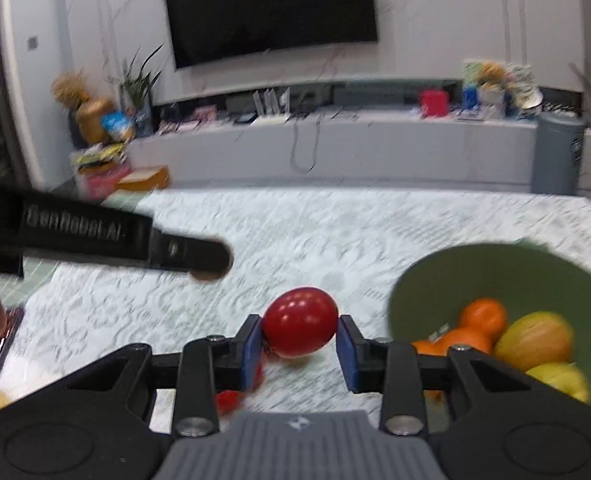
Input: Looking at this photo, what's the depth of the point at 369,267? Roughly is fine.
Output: It's roughly 16 in from the lens.
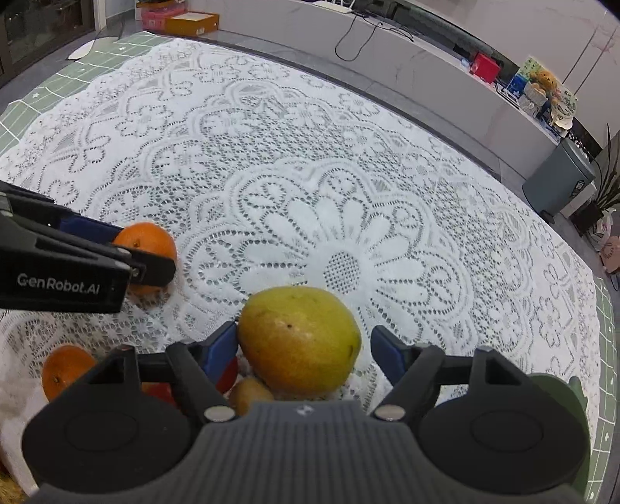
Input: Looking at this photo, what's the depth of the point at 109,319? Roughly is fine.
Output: It's roughly 7 in from the lens.
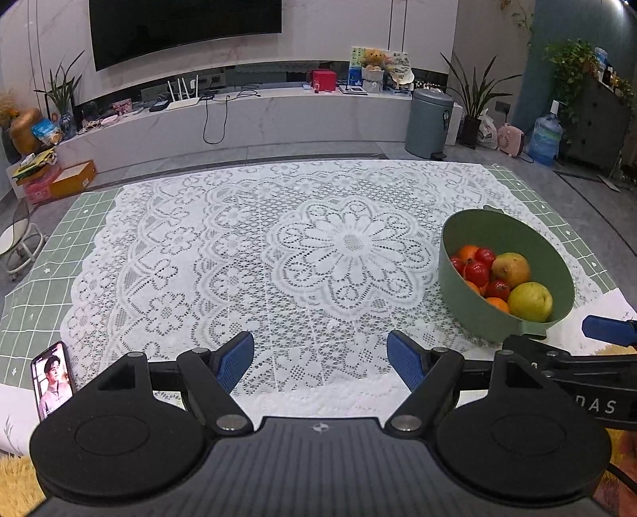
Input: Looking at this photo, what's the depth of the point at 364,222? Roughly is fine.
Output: It's roughly 19 in from the lens.
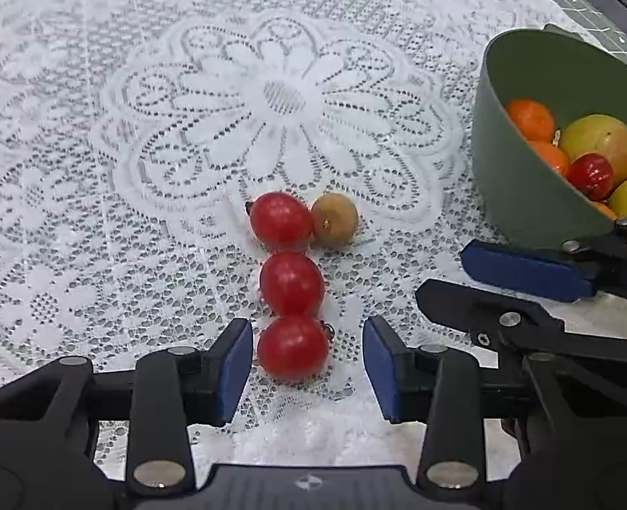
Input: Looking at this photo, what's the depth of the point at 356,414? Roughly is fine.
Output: It's roughly 9 in from the lens.
